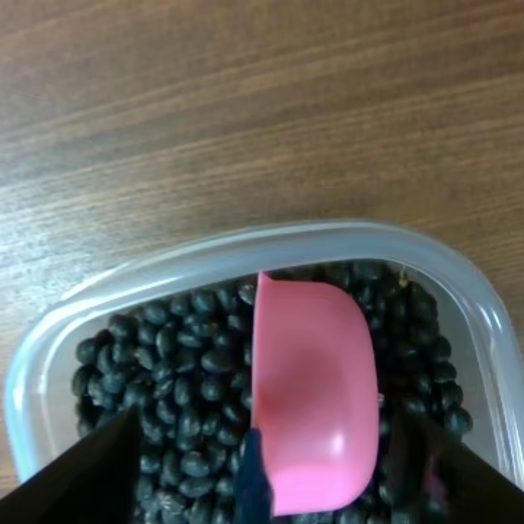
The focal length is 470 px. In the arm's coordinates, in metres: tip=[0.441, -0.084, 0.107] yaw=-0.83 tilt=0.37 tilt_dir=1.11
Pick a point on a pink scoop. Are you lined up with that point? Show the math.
Pink scoop: pixel (315, 384)
Going straight down, the gripper lands at: (288, 386)
Offset right in the picture ≈ 0.006 m
Offset up in the picture ≈ 0.000 m
Picture right, in the arm's axes = (cos(yaw), sin(yaw)) = (cos(-0.83), sin(-0.83)) = (0.675, -0.738)
Picture up, in the arm's axes = (-sin(yaw), cos(yaw)) = (0.738, 0.675)
Move = offset right × picture right + offset up × picture up = 0.006 × (0.675, -0.738) + 0.000 × (0.738, 0.675) = (0.004, -0.004) m
Goal = tip + move = (0.441, -0.084) + (0.004, -0.004) = (0.445, -0.088) m
Length of the move = √(0.004² + (-0.004)²) = 0.006 m
Lined up (within 0.02 m)? 0.006 < 0.02, so yes
